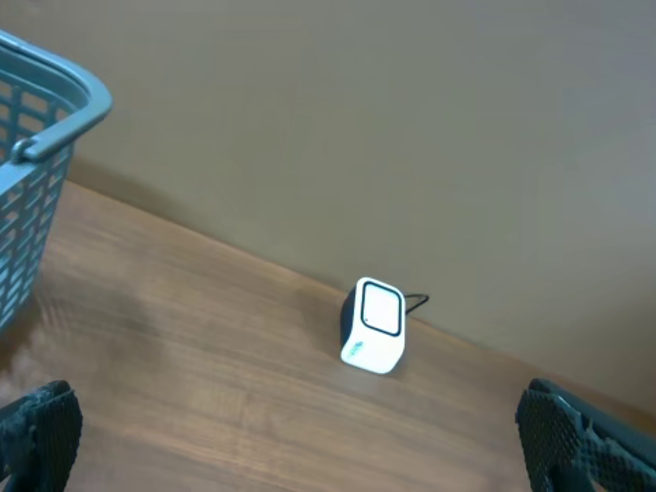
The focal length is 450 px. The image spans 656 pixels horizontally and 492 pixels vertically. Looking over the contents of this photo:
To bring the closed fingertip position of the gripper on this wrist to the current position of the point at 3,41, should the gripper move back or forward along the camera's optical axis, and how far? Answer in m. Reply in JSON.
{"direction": "forward", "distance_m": 0.288}

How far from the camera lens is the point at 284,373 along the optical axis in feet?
1.985

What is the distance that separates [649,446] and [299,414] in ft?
1.755

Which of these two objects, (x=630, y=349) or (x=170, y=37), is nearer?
(x=170, y=37)

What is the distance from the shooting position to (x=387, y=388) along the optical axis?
0.671 m

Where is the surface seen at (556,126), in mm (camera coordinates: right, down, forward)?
(319, -167, 635)

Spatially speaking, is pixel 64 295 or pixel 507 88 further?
pixel 507 88

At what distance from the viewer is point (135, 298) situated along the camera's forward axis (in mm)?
588

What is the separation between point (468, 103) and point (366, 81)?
143 mm

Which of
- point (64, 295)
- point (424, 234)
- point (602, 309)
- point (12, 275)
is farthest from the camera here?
point (602, 309)

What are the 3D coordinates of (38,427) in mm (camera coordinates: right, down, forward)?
(-53, 33, 77)

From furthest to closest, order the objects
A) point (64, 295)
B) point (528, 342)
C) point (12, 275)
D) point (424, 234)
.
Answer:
point (528, 342), point (424, 234), point (64, 295), point (12, 275)

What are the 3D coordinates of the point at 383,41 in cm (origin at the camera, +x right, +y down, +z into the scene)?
(7.1, -26.4, 57.6)

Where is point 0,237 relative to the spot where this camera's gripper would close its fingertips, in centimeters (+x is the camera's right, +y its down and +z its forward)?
(-24.1, -4.1, 22.4)

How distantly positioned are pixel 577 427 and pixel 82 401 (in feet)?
1.632

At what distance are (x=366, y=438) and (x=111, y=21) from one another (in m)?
0.641

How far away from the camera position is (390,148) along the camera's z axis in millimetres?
660

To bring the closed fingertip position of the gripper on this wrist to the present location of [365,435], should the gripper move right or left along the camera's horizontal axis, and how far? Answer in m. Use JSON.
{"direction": "right", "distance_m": 0.055}

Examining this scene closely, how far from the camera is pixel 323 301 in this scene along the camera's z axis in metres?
0.766

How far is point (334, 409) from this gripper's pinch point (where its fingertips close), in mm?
533

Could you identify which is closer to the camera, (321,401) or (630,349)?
(321,401)

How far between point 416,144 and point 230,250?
13.87 inches

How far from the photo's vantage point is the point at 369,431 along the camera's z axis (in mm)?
594

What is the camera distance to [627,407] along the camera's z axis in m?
0.956

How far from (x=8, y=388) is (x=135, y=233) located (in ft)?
1.024

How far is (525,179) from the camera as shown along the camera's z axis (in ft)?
2.244

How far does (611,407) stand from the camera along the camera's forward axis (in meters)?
0.925
